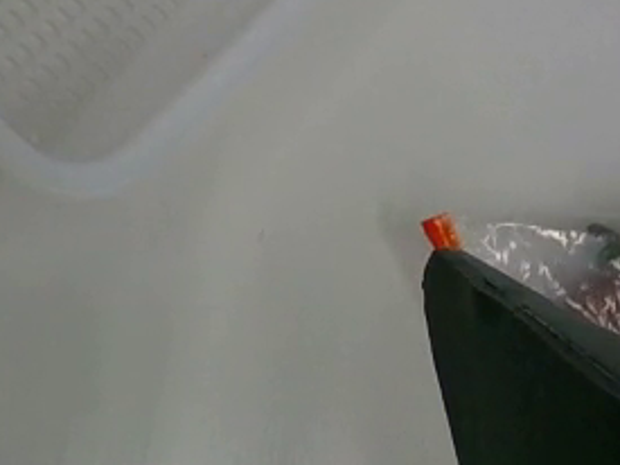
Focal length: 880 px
How far away from the viewer does point [564, 294] sit?
=> 49.6 cm
Give an estimate of the distance between point [510, 314] and point [508, 452].
=> 1.8 cm
Give the depth of point [199, 21] relative to the camera.
=> 45.0 cm
Depth estimate for point [91, 384], please.
=> 38.7 cm
the camera and point [494, 82] less than 100 cm apart?
=> Yep
